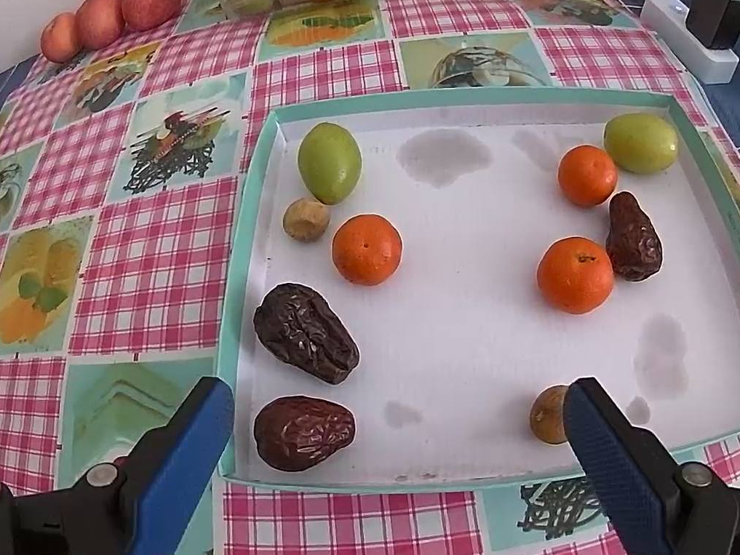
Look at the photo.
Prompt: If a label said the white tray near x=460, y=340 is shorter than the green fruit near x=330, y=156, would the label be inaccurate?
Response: Yes.

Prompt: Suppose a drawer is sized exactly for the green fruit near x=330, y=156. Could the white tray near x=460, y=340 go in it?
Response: No.

